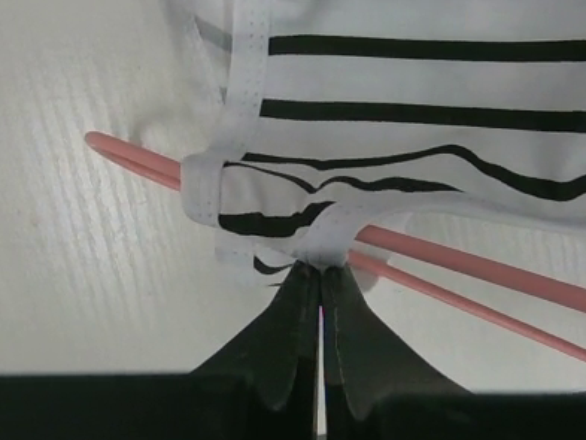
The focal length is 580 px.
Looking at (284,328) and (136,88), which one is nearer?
(284,328)

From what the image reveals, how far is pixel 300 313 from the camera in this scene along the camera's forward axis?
106 millimetres

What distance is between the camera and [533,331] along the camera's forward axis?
0.671 ft

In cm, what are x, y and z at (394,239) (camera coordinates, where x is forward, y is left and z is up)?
(18.4, -3.2, -0.6)

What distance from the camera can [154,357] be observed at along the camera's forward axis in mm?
218

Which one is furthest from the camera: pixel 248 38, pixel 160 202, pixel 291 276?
pixel 160 202

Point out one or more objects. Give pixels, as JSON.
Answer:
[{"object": "pink hanger", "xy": [536, 287]}]

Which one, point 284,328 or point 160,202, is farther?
point 160,202

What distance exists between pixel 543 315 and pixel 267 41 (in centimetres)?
13.4

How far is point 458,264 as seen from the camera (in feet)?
0.636

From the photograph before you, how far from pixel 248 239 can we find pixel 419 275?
68 mm

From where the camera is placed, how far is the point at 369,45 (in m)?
0.174

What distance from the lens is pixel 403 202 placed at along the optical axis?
0.570ft

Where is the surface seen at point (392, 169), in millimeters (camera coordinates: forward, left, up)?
(178, -31, 16)

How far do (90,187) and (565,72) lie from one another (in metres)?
0.159

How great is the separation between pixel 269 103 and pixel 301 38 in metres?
0.022

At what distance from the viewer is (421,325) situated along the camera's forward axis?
0.208 meters

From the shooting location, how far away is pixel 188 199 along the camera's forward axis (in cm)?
17.0
